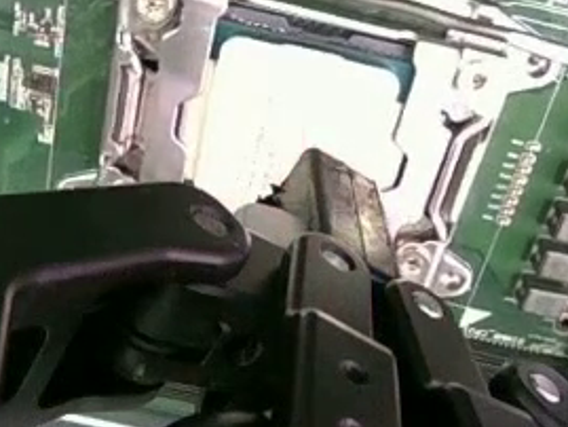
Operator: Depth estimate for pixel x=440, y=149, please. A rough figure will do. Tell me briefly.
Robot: The camera is 186 mm from pixel x=440, y=149.
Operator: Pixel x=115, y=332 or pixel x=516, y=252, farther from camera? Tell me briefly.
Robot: Pixel x=516, y=252.
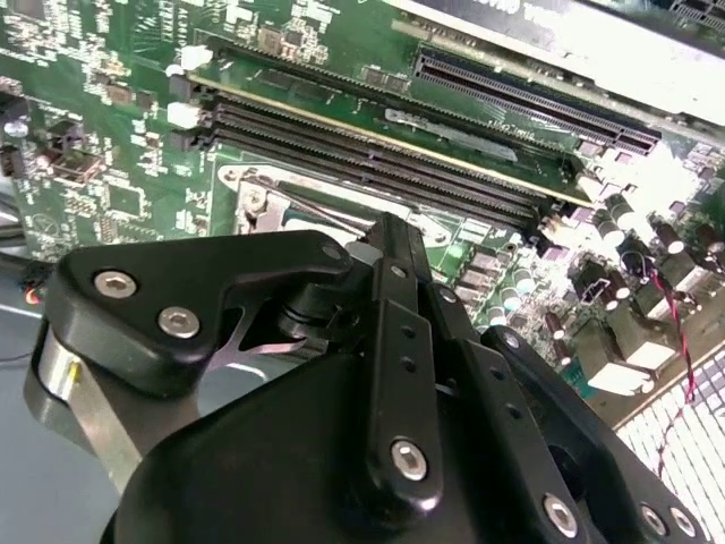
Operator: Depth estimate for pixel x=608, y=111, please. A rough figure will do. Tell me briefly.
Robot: The camera is 156 mm from pixel x=608, y=111.
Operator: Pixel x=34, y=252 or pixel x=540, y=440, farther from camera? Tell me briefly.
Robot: Pixel x=34, y=252.
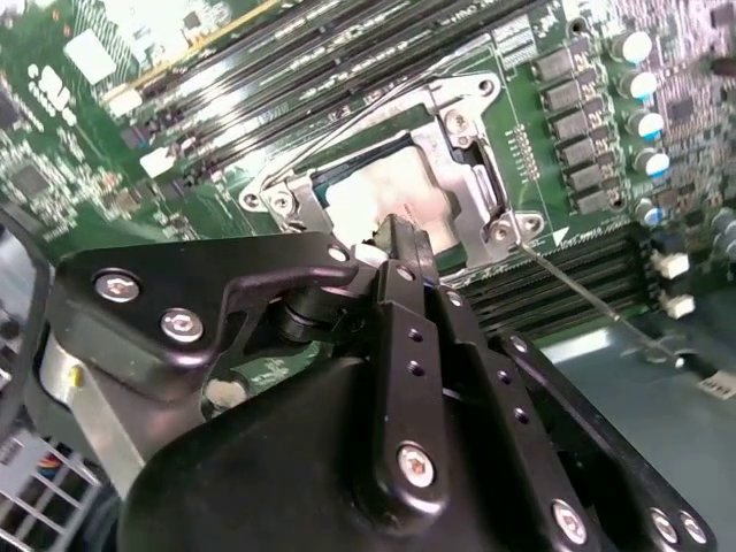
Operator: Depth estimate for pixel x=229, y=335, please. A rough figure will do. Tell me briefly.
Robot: The camera is 95 mm from pixel x=229, y=335.
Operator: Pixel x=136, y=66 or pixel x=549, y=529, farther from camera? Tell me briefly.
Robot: Pixel x=136, y=66.
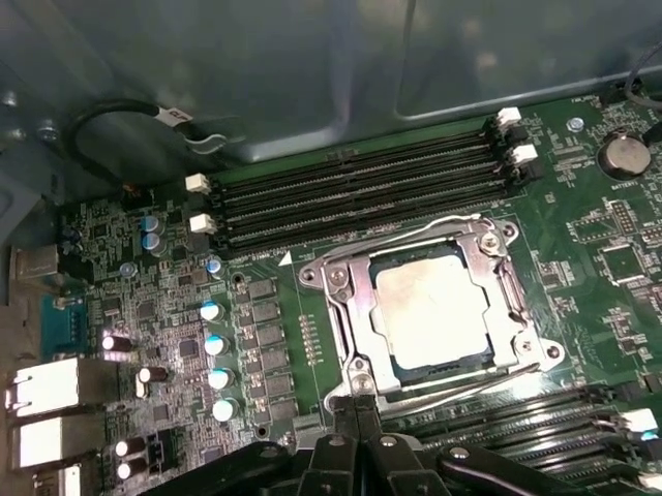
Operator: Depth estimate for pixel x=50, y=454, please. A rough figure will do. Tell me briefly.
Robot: The camera is 143 mm from pixel x=50, y=454.
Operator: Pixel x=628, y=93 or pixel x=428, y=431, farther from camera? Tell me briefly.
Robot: Pixel x=628, y=93.
